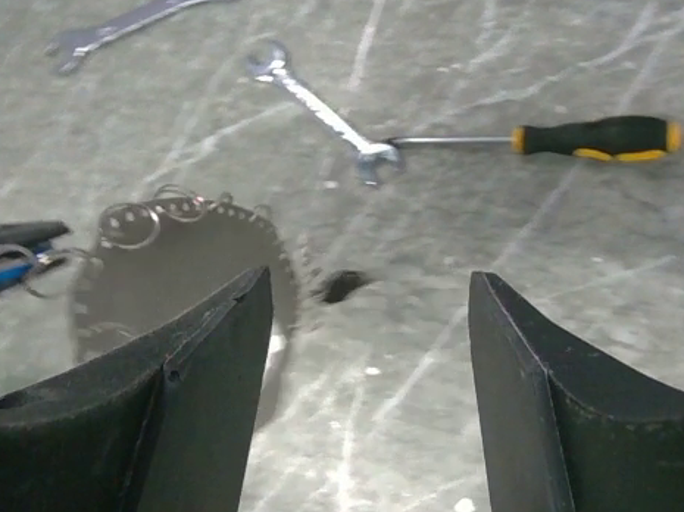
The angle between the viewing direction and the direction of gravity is 24 degrees.
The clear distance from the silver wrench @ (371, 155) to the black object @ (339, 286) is 6.7 cm.
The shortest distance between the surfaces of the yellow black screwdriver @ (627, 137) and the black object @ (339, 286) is 9.5 cm.
